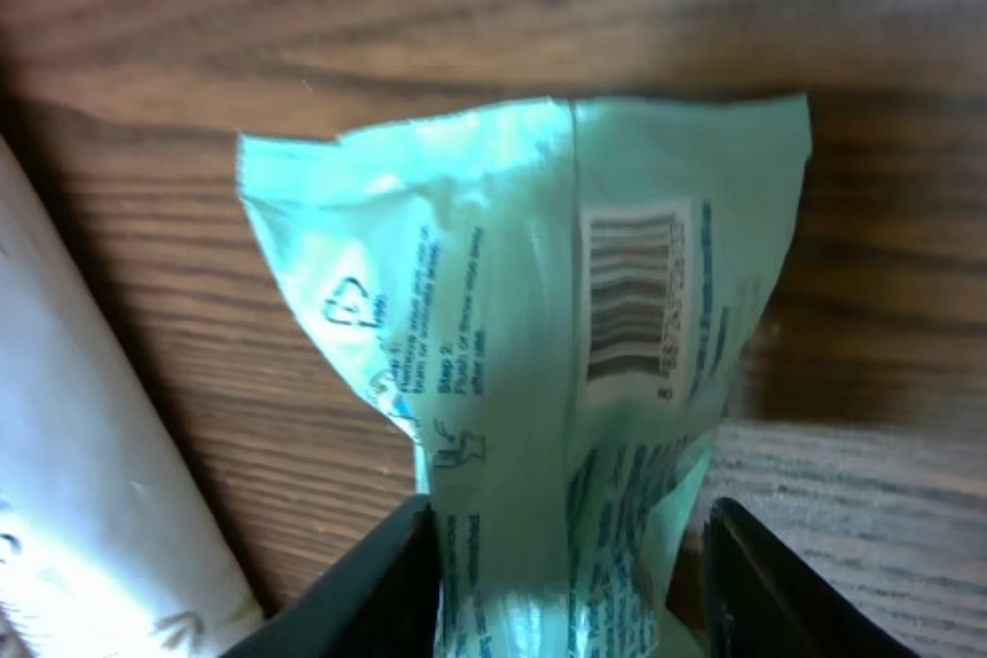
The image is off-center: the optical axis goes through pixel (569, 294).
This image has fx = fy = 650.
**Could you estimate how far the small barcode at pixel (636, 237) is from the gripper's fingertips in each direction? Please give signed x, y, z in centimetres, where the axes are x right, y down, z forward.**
(0.9, -4.2, -1.0)

